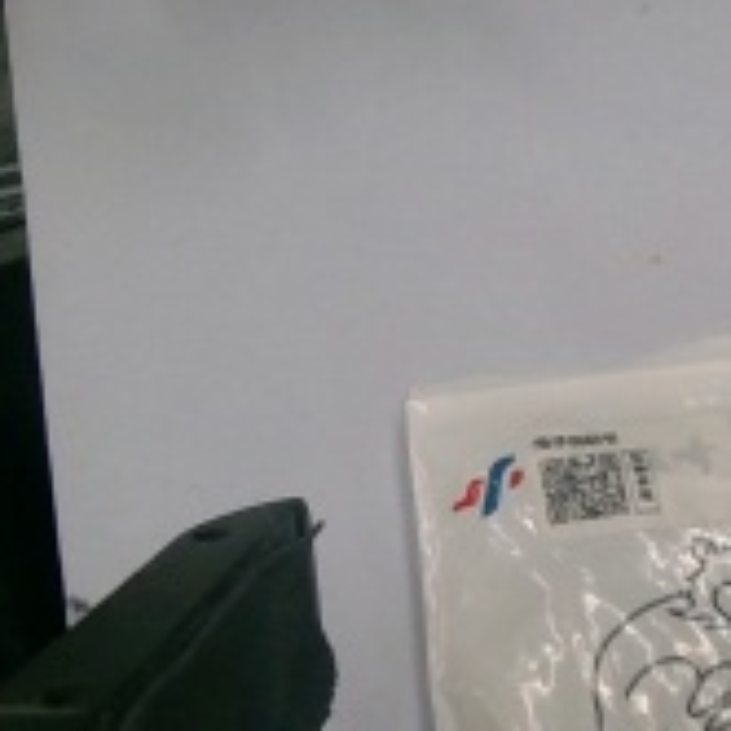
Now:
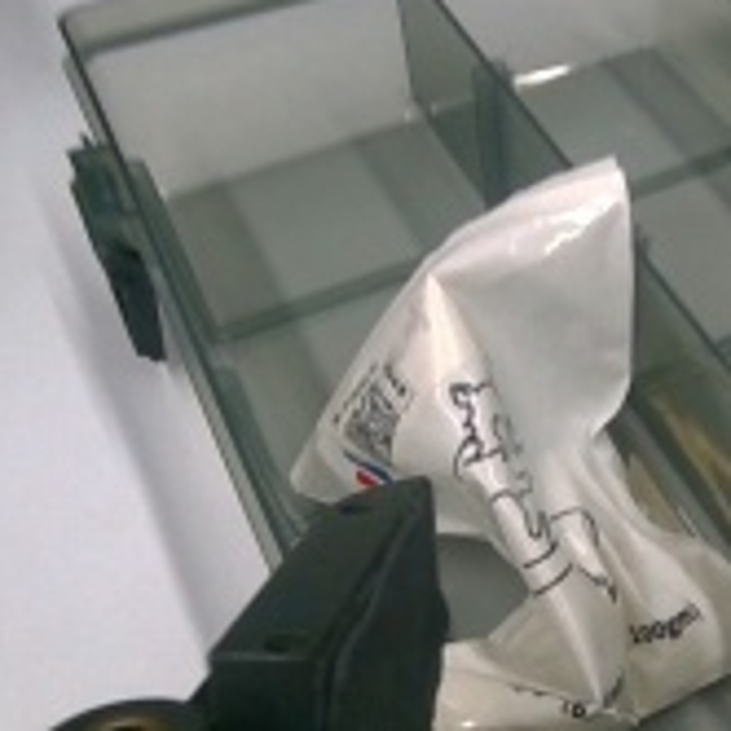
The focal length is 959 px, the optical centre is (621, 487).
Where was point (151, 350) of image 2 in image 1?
out of view
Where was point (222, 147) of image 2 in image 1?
out of view
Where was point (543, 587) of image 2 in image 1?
moved
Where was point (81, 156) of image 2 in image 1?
out of view
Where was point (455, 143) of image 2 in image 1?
out of view
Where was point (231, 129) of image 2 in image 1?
out of view
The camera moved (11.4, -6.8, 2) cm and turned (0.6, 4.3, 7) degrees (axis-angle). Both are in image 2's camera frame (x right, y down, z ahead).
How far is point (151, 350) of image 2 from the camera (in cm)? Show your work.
In image 1: out of view, so can't triangulate
Depth ≈ 17.6 cm
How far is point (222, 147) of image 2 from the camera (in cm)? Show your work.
In image 1: out of view, so can't triangulate
Depth ≈ 20.4 cm
